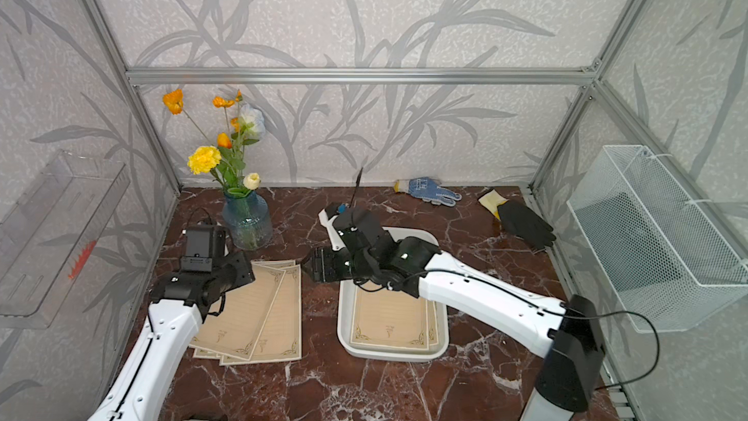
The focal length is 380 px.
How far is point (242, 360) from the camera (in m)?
0.87
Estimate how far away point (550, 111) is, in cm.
106.8
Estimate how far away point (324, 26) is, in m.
0.89
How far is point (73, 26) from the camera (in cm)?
80.4
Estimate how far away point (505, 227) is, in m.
1.11
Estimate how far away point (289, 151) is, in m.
1.17
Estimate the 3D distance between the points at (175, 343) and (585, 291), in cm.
104.5
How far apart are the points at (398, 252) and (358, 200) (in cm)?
63.2
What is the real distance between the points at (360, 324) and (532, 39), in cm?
81.0
